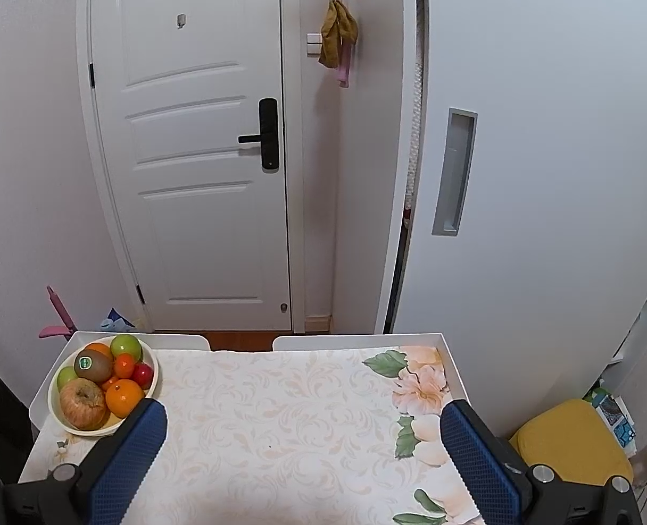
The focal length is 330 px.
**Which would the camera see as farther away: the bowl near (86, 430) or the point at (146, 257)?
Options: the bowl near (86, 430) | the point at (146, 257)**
the point at (146, 257)

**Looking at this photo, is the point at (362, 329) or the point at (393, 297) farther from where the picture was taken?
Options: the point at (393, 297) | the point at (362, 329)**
the point at (362, 329)

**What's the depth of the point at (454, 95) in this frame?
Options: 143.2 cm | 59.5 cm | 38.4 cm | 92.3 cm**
38.4 cm

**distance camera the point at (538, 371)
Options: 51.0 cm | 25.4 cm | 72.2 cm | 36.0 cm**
72.2 cm

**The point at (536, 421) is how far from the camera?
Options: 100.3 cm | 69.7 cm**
69.7 cm

